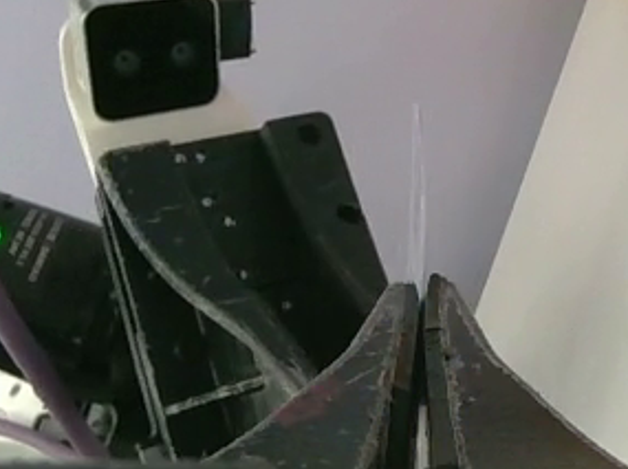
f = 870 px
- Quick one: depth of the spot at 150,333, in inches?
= 10.0
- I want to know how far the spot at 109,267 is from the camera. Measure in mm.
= 332
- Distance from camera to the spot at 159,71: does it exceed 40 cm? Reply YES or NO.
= NO
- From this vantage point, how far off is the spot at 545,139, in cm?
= 74.5
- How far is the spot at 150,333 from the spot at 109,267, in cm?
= 8.5
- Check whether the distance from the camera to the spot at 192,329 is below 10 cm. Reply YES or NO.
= NO
